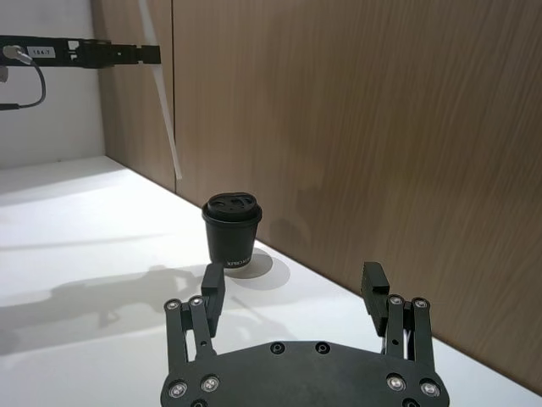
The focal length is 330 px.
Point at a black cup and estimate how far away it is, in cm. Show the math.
Position in the image: (232, 214)
Endpoints: (232, 192), (232, 268)
Size in pixels = 268 - 192 = 76 px
Physical size ≈ 11.3 cm
Distance from the camera = focal length × physical size / size in pixels = 330 × 11.3 / 76 = 49.1 cm
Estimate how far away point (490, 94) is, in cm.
31.9
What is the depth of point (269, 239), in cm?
58.7
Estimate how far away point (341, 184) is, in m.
0.459
